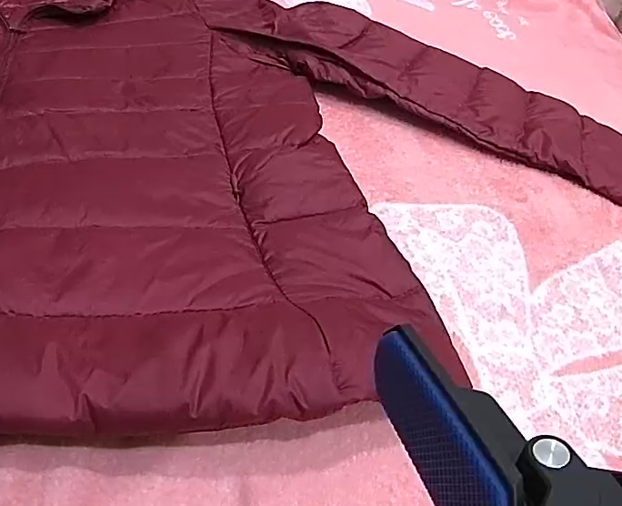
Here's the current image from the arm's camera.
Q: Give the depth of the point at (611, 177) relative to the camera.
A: around 17.5in
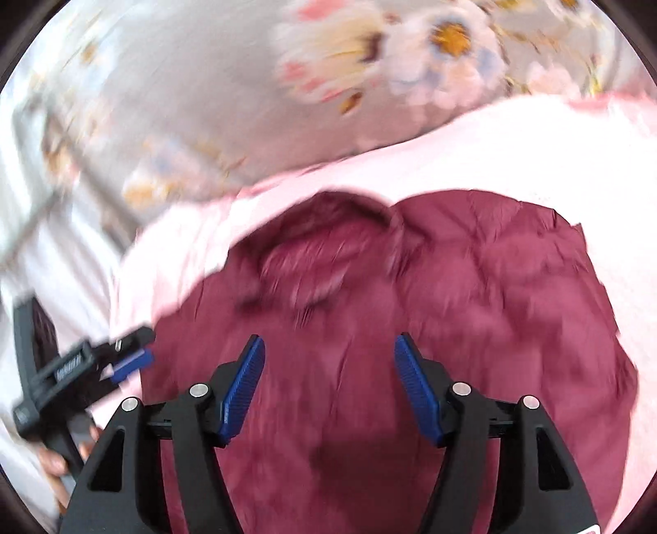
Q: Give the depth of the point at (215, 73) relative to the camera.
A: around 10.7in
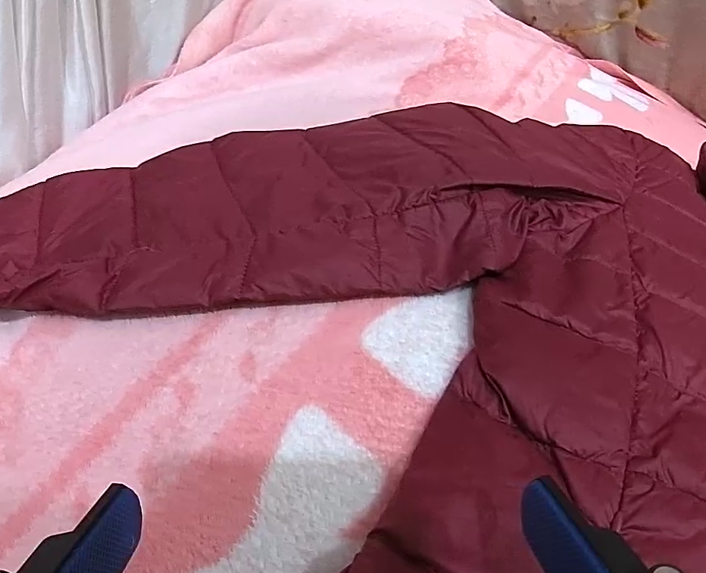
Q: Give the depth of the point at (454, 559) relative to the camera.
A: around 4.6in
